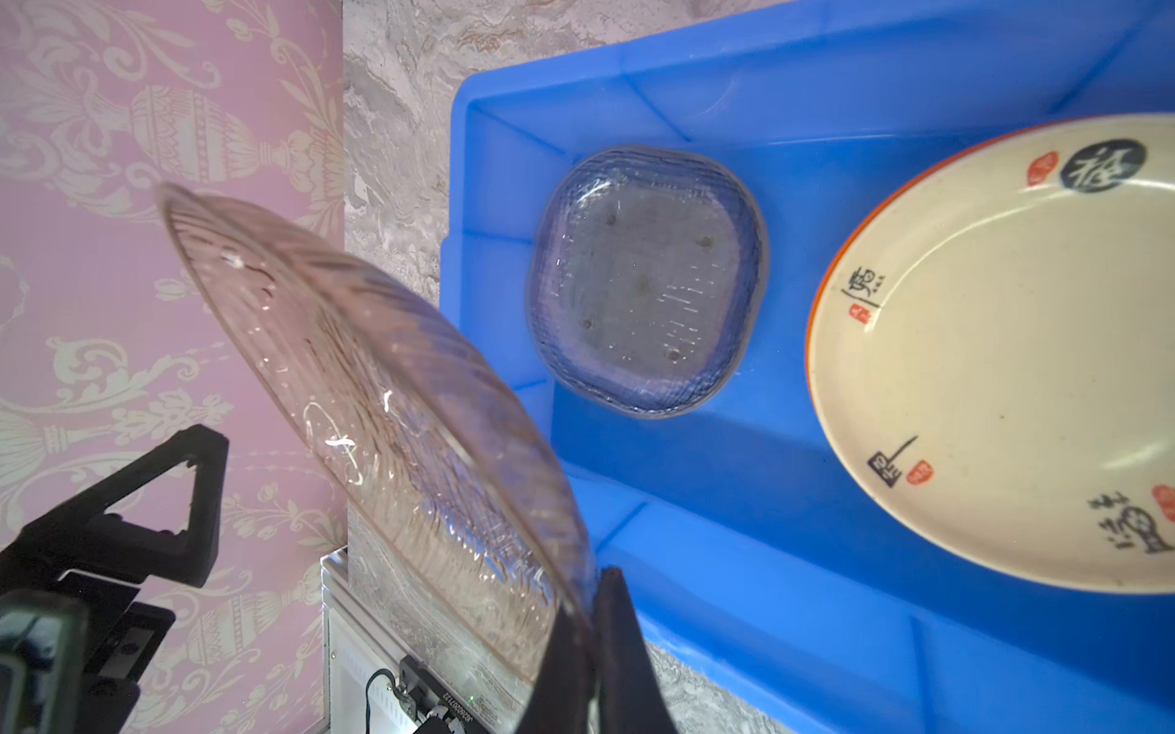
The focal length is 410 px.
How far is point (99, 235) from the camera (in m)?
0.381
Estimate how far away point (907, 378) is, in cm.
18.3
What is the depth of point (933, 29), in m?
0.123
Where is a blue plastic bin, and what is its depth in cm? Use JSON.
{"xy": [863, 633], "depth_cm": 19.4}
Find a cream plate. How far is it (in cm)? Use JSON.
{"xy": [993, 327], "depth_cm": 16.6}
